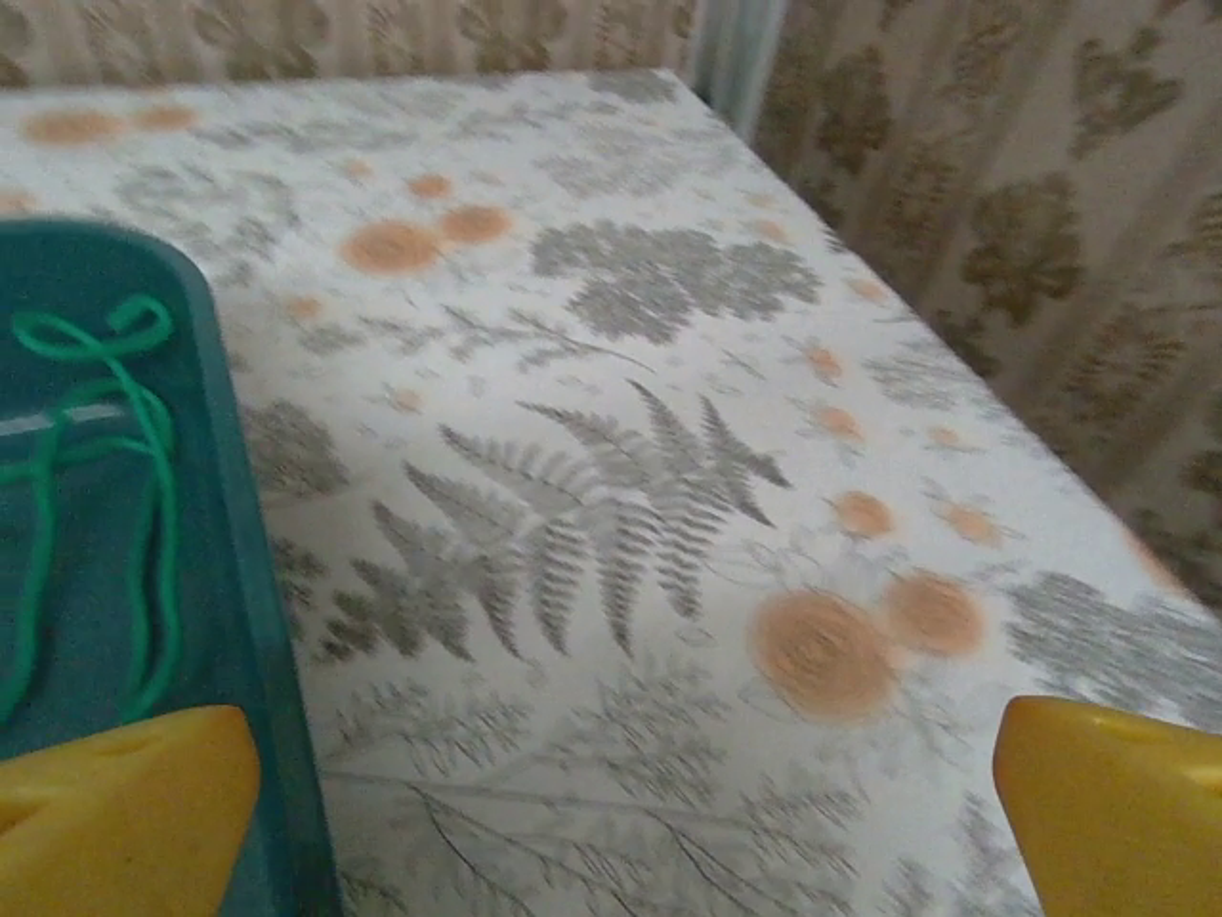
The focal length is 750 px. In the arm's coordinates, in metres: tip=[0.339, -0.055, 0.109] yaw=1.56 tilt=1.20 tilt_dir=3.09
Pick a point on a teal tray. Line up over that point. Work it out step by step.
Teal tray: at (73, 268)
Going straight down, the gripper lands: below the image
Gap right in the image ≈ -0.143 m
Gap up in the image ≈ 0.137 m
Image right, in the arm's axes = (cos(yaw), sin(yaw)) = (cos(1.56), sin(1.56)) = (0.011, 1.000)
Image up, in the arm's axes = (-sin(yaw), cos(yaw)) = (-1.000, 0.011)
Move = gap right * image right + gap up * image up = -0.143 * (0.011, 1.000) + 0.137 * (-1.000, 0.011) = (-0.139, -0.141) m
New position = tip + move = (0.339, -0.055) + (-0.139, -0.141) = (0.200, -0.196) m
Distance to move = sqrt((-0.139)^2 + (-0.141)^2) = 0.198 m
Already lined up (within 0.02 m)? 0.198 >= 0.02, so no
